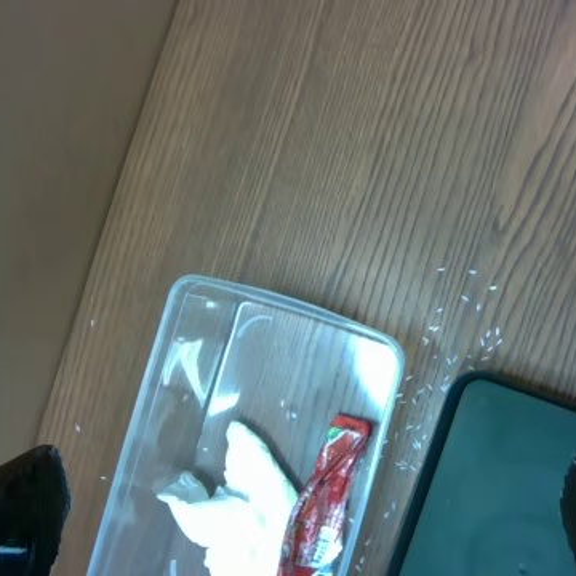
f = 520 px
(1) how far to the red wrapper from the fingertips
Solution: About 0.355 m.
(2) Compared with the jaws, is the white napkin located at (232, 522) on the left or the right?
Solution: Left.
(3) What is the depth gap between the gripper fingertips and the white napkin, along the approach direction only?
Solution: About 0.230 m.
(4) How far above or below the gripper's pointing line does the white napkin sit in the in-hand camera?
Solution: 0.279 m down.
